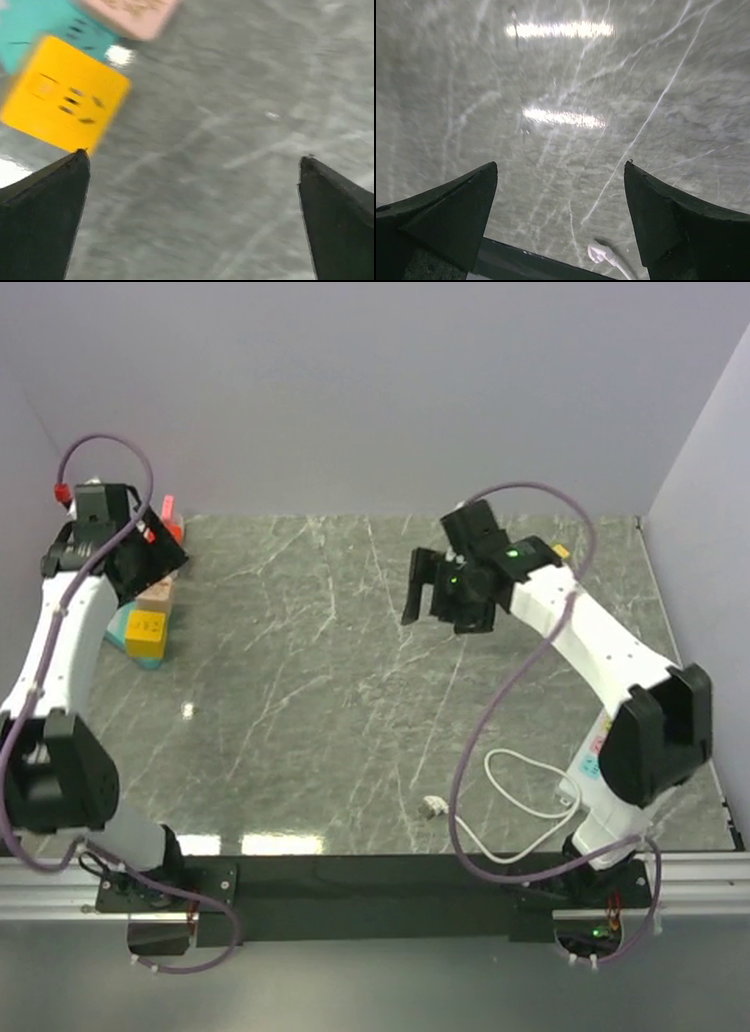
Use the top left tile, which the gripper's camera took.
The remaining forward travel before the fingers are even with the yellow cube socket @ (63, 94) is 8 cm.
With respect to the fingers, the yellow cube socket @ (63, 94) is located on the left.
